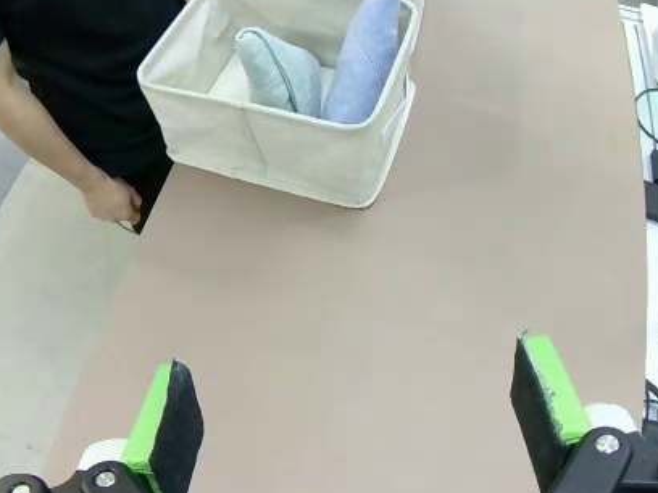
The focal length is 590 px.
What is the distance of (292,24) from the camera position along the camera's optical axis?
2.442ft

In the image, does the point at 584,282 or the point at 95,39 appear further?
the point at 95,39

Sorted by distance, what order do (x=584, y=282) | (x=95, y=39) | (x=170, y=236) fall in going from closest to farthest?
1. (x=584, y=282)
2. (x=170, y=236)
3. (x=95, y=39)

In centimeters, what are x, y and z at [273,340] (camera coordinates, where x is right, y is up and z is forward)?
(-5.8, -9.9, 60.7)

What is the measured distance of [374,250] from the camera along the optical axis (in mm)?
651

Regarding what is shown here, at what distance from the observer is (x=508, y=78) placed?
2.517 ft

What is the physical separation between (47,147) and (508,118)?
65.2cm

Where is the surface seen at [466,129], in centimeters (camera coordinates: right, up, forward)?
(17.8, 14.8, 72.6)

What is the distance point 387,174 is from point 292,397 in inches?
11.31

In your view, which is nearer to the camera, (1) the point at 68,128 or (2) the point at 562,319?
(2) the point at 562,319

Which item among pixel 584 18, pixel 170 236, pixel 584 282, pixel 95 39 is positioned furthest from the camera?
pixel 584 18

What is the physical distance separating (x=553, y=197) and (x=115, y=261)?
4.416 ft

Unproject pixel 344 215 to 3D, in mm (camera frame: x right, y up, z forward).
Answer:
(18, 36, 677)

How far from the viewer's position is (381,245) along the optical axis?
65.4 cm

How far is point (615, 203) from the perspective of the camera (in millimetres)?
664

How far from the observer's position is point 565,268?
24.73 inches

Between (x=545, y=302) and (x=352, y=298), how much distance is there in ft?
0.697

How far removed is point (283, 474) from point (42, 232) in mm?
1500

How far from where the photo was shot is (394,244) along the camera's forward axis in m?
0.655

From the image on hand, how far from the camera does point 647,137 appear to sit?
88.6cm

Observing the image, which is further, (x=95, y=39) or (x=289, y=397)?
(x=95, y=39)

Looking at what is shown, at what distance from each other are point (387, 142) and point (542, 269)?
0.228m

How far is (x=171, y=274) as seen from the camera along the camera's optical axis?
64.8 centimetres
